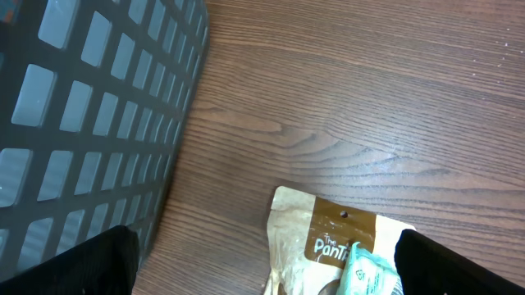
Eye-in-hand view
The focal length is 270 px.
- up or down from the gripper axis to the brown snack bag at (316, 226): Down
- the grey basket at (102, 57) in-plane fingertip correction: Left: 0.086 m, up: 0.053 m
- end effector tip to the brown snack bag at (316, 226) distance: 0.195 m
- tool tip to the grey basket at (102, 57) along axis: 0.079 m
